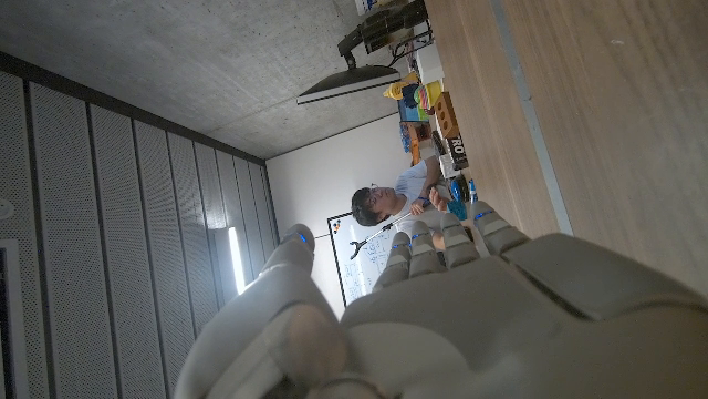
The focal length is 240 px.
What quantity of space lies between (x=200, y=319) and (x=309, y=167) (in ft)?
5.014

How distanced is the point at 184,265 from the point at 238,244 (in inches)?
19.22

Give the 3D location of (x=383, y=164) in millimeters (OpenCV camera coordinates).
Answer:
(276, -426, 2411)

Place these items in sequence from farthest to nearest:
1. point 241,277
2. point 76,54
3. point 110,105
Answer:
point 241,277 > point 110,105 > point 76,54

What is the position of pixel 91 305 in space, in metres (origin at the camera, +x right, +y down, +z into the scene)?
(-1.165, 0.379, 1.083)

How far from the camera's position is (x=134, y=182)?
1.374 m

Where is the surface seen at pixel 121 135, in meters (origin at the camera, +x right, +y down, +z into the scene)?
(-1.306, -0.389, 1.368)

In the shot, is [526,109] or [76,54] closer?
[526,109]

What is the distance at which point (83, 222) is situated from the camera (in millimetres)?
1127

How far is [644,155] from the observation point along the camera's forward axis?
135mm

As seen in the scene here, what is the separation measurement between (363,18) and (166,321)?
1.822 metres

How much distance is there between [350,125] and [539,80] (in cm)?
230.5

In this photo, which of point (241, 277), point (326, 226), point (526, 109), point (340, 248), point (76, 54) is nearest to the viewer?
point (526, 109)

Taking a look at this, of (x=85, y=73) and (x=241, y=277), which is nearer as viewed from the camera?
(x=85, y=73)

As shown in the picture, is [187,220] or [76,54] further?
[187,220]

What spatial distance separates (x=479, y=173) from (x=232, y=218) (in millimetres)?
1983

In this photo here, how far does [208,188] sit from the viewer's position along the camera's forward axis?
1.851m

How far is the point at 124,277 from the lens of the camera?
47.99 inches

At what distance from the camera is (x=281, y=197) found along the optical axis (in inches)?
101.58

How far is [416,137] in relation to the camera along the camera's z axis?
7.193 ft

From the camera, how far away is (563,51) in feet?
0.576

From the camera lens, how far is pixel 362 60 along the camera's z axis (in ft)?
5.387

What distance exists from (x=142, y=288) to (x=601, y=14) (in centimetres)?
175.6
